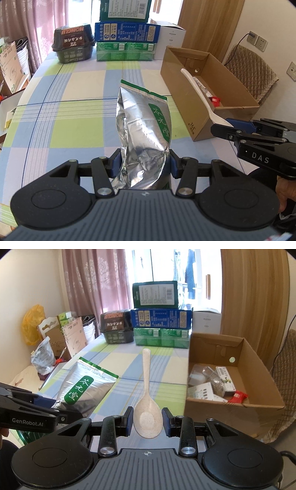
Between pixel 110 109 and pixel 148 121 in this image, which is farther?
pixel 110 109

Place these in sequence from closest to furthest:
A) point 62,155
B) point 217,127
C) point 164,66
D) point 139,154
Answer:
1. point 139,154
2. point 217,127
3. point 62,155
4. point 164,66

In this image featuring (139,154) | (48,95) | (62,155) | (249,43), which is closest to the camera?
(139,154)

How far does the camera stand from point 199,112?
0.319 metres

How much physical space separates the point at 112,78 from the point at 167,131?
414mm

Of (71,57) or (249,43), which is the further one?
(249,43)

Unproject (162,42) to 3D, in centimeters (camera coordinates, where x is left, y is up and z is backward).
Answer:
(-8.0, 35.4, -57.6)

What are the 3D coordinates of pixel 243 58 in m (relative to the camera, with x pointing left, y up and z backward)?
(-0.665, 0.411, -0.698)

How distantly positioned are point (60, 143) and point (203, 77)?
2.028 feet

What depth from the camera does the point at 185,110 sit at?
39.0 centimetres

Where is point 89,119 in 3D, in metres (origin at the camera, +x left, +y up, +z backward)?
(0.155, -0.002, -0.363)

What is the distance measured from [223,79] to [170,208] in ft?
1.772

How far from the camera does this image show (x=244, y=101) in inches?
14.78

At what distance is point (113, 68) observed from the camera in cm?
54.0

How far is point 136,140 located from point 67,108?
0.337 m

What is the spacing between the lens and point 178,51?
482mm

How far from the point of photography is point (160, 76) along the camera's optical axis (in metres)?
0.548

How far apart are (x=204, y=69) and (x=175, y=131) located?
1.216ft

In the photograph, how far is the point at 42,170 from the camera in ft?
0.792

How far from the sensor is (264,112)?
0.656 metres

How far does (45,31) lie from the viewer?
982 mm

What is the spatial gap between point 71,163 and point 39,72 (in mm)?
627
